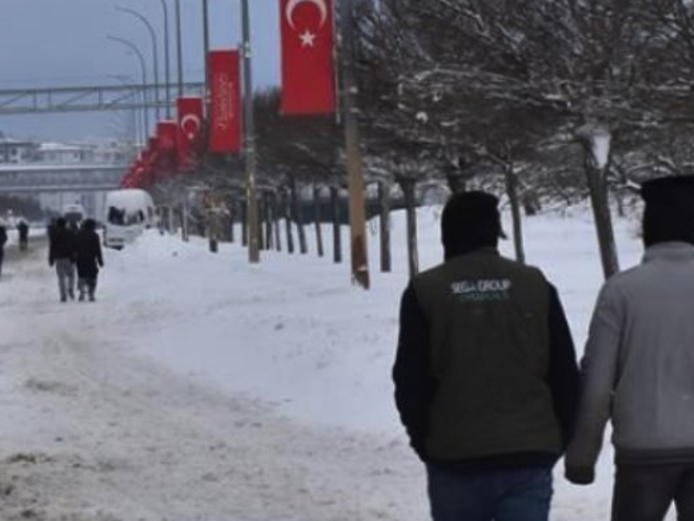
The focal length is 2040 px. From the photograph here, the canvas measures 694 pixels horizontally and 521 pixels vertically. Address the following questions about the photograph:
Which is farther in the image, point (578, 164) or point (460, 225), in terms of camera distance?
point (578, 164)

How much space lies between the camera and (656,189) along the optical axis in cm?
704

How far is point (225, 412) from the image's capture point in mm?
18980

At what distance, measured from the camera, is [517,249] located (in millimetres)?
30161

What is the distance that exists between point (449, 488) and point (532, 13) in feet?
61.7

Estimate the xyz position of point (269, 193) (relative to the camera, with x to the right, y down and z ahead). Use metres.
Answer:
(-2.79, -2.41, 73.49)

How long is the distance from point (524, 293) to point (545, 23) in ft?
60.9

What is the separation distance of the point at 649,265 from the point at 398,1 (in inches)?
988

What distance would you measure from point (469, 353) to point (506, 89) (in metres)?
18.0

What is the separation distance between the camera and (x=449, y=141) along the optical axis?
30.7m

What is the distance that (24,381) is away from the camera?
22.3 m

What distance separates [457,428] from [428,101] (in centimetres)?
2202

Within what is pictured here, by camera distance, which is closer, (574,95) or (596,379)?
(596,379)

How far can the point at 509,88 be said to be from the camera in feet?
80.1

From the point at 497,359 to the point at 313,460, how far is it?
8.36 metres

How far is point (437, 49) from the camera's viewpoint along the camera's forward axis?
2815cm

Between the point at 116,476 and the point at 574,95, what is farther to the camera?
the point at 574,95

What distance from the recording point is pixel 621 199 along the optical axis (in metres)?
54.6

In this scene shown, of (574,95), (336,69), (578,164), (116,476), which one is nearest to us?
(116,476)

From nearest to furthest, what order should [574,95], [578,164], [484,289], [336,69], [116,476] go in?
[484,289] → [116,476] → [574,95] → [336,69] → [578,164]

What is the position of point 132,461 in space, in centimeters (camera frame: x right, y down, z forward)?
(-157, 147, 1496)

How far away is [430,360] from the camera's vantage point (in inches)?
266

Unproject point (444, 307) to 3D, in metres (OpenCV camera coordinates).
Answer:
(0.32, 0.15, 6.72)
